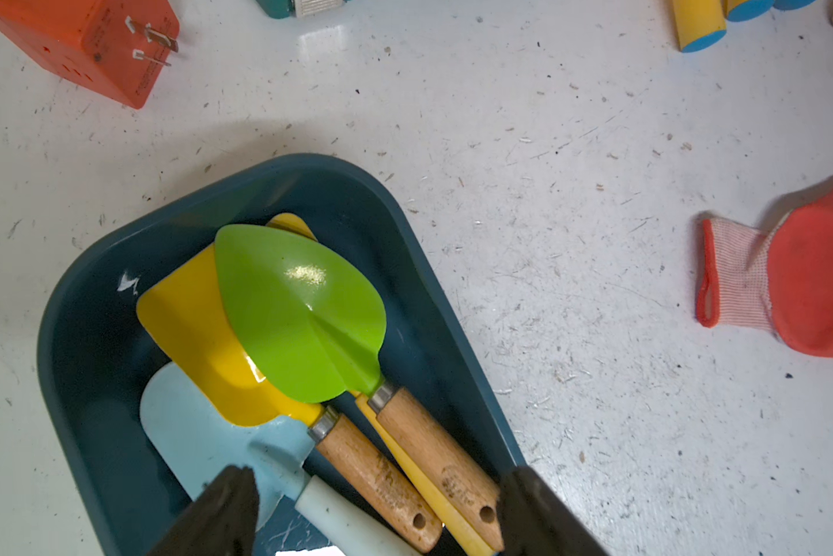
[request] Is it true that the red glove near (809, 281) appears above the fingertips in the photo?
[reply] Yes.
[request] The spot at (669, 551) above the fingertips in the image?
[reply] No.
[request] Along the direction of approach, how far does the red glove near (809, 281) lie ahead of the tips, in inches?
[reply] The red glove near (809, 281): 6.6 inches.
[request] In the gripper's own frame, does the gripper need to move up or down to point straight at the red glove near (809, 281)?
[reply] Move the gripper down.
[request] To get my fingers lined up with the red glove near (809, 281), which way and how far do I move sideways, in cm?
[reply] I'd say 29.4 centimetres right.
